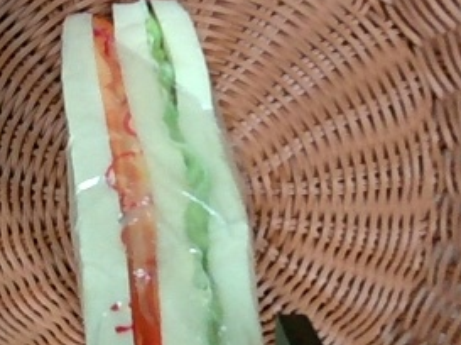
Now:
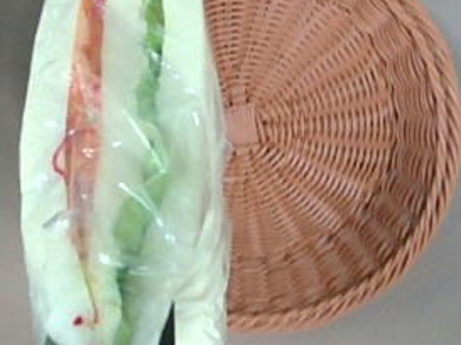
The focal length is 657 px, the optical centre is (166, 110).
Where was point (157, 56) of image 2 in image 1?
moved
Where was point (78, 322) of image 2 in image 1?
moved
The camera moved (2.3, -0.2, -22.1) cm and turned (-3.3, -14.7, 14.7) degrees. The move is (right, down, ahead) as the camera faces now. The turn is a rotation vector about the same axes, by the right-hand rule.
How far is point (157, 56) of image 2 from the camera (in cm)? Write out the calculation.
Same point in image 1: it moved, so can't triangulate
Depth ≈ 15.7 cm
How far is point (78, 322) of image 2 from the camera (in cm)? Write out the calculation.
Same point in image 1: it moved, so can't triangulate
Depth ≈ 13.4 cm
